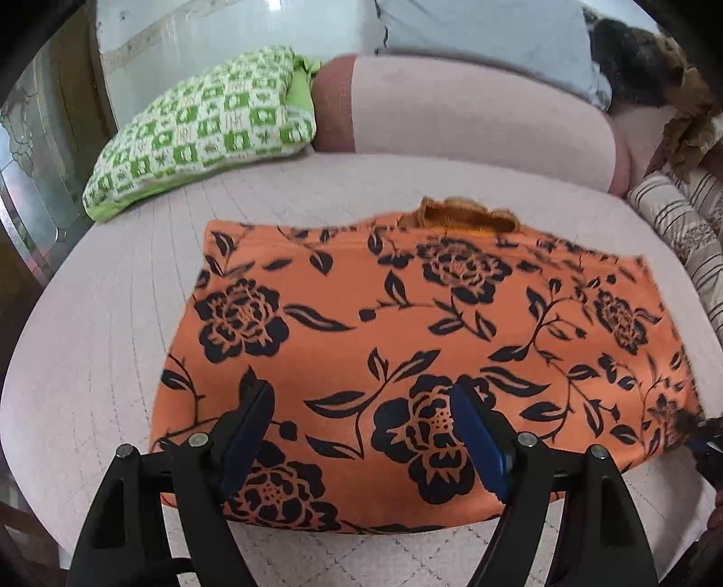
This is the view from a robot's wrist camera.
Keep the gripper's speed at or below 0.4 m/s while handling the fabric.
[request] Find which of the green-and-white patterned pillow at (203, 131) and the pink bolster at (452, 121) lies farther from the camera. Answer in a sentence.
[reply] Given the green-and-white patterned pillow at (203, 131) and the pink bolster at (452, 121), the farther one from the lens is the pink bolster.
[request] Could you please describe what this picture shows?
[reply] An orange garment with a black floral print lies spread on a pale quilted surface, with pillows behind it and two dark gripper fingers in front.
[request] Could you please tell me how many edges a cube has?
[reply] 12 edges
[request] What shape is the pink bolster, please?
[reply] Long and rounded, like a cylinder
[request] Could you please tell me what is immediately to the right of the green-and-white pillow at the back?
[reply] The pink bolster
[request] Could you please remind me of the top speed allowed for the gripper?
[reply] The top speed allowed is 0.4 m/s.
